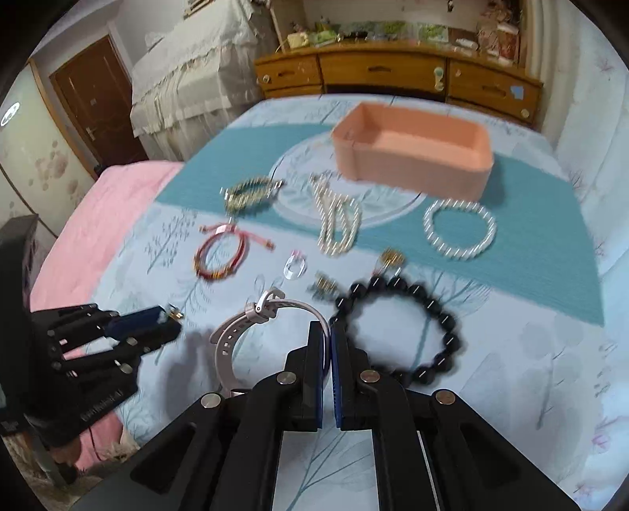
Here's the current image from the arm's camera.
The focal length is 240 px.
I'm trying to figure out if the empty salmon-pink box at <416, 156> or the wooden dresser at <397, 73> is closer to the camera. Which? The empty salmon-pink box.
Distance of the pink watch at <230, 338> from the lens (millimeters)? ~129 millimeters.
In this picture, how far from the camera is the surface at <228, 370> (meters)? ~0.127 meters.
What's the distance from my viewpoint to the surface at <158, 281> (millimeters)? ~256 millimeters.
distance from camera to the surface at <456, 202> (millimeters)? ~218 millimeters.
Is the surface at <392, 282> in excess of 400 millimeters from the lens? No.
